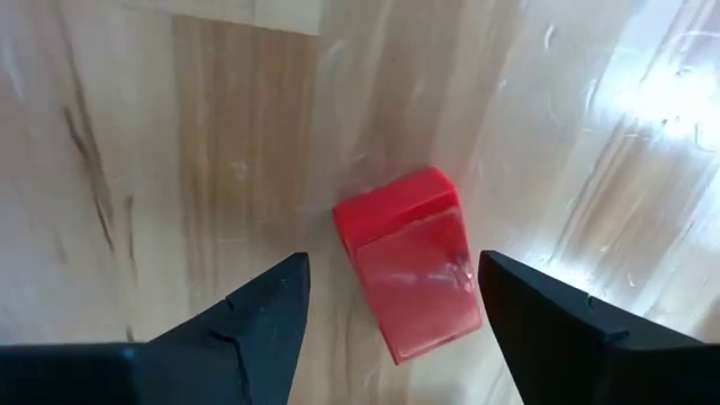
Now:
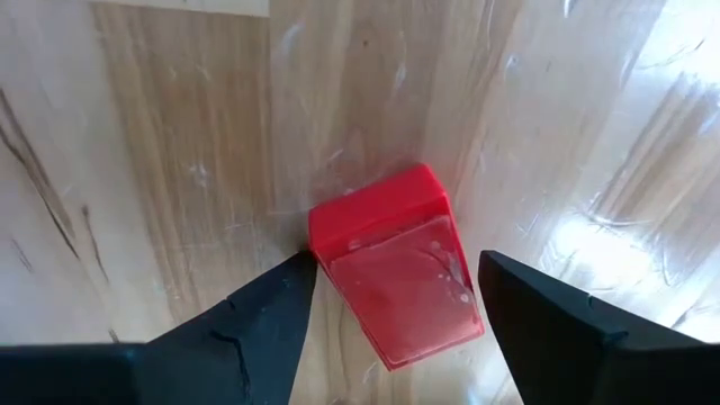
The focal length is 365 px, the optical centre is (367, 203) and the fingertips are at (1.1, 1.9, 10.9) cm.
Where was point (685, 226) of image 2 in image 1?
[639, 235]
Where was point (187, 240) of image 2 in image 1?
[219, 233]
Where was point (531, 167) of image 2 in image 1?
[519, 173]
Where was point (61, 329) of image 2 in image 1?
[83, 325]
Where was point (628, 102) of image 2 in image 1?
[593, 121]
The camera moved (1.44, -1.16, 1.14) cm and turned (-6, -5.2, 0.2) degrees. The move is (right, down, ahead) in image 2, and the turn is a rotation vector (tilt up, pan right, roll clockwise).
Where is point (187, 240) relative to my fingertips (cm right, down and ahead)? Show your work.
Same point in image 1: (219, 233)
Lens distortion: small
Corrected for the turn = (219, 233) rotated by (6, 5.2, -0.2) degrees = (257, 195)
Shift in x = 257 - 187 = 70 px
Pixels from centre = 257 - 367 = -110 px
Depth = (focal length × move right - pixels from centre × move ahead) / shift = (365 × 1.44 - (-110) × 1.14) / 70 = (525.6 - (-125.4)) / 70 = 651 / 70 = 9.3 cm
Right of the camera = (x - centre x) × depth / focal length = (187 - 367) × 9.3 / 365 = -4.6 cm
Down from the camera = (y - centre y) × depth / focal length = (240 - 203) × 9.3 / 365 = 0.9 cm
From the fingertips = (right, down, depth) - fingertips = (-4.6, 0.9, 9.3) - (1.1, 1.9, 10.9) = (-5.7, -1.0, -1.6) cm
Is that point where the fingertips would close? no
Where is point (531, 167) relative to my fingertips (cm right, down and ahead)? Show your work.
Same point in image 1: (519, 173)
Lens distortion: small
Corrected for the turn = (519, 173) rotated by (6, 5.2, -0.2) degrees = (562, 131)
Shift in y = 131 - 167 = -36 px
Pixels from centre = 131 - 203 = -72 px
Depth = (focal length × move down - pixels from centre × move ahead) / shift = (365 × (-1.16) - (-72) × 1.14) / (-36) = (-423.4 - (-82.08)) / (-36) = -341.32 / (-36) = 9.5 cm
Right of the camera = (x - centre x) × depth / focal length = (531 - 367) × 9.5 / 365 = 4.3 cm
Down from the camera = (y - centre y) × depth / focal length = (167 - 203) × 9.5 / 365 = -0.9 cm
From the fingertips = (right, down, depth) - fingertips = (4.3, -0.9, 9.5) - (1.1, 1.9, 10.9) = (3.2, -2.8, -1.4) cm
Is that point where the fingertips would close? no
